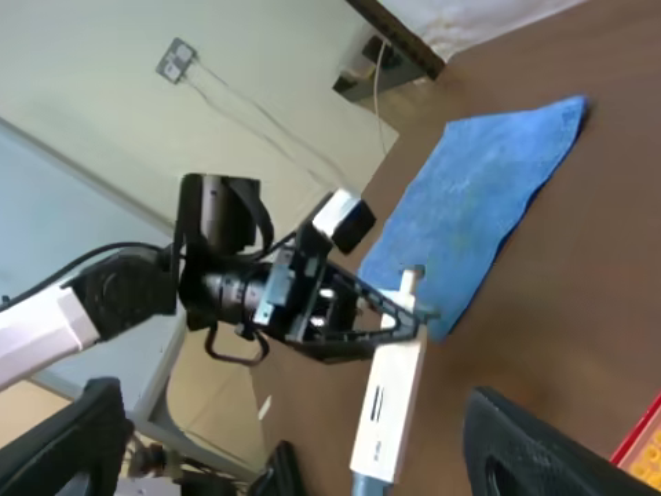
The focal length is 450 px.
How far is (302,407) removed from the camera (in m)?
0.690

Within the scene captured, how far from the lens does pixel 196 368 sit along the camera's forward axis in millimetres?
1552

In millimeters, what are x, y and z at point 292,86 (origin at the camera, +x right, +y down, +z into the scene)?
(-147, -613, 1706)

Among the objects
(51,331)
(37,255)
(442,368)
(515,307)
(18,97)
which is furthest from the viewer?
(18,97)

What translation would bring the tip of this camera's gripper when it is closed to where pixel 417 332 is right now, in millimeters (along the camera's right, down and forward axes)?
(67, 26, 213)

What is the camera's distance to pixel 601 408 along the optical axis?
0.327 metres

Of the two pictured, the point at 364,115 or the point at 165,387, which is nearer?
the point at 165,387

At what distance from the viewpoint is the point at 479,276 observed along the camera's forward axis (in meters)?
0.507

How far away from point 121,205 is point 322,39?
959mm

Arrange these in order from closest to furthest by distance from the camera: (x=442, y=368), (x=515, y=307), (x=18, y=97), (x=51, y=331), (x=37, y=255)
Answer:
1. (x=51, y=331)
2. (x=515, y=307)
3. (x=442, y=368)
4. (x=37, y=255)
5. (x=18, y=97)

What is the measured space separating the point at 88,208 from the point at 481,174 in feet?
4.078

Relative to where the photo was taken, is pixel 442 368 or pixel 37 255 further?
pixel 37 255

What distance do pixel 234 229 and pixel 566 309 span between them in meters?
0.288

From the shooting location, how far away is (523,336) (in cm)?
41.7

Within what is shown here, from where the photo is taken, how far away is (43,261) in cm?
122.0

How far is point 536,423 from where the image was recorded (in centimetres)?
8.1

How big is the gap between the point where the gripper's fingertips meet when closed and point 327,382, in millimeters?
591

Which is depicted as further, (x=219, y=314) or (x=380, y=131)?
(x=380, y=131)

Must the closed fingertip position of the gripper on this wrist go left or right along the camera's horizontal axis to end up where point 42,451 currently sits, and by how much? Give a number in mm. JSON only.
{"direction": "left", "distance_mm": 37}

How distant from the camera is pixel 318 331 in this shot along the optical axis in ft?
1.066

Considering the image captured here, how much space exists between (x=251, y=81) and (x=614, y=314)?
154.9cm

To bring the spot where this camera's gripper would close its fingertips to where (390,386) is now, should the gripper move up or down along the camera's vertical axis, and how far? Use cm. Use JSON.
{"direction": "down", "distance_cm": 6.1}

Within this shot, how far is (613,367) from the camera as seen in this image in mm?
336

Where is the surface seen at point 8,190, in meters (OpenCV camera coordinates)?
(-0.939, -0.167, 1.234)

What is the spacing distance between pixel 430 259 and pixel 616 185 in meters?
0.233

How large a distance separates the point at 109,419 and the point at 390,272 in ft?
2.013

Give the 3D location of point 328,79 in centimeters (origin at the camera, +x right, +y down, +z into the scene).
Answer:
(-1.1, -64.7, 173.6)
